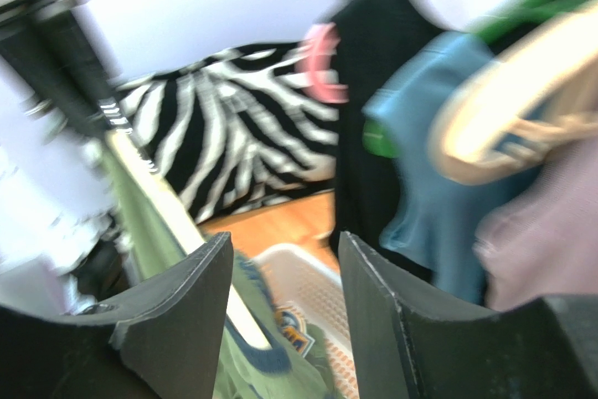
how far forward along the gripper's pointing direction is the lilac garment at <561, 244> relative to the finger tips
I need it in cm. ~4.8 cm
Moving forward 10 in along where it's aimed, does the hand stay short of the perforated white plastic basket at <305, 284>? No
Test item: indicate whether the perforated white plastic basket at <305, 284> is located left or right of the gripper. Right
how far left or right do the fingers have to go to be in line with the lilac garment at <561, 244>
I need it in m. 0.188 m to the right
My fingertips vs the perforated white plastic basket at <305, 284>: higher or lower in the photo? Higher
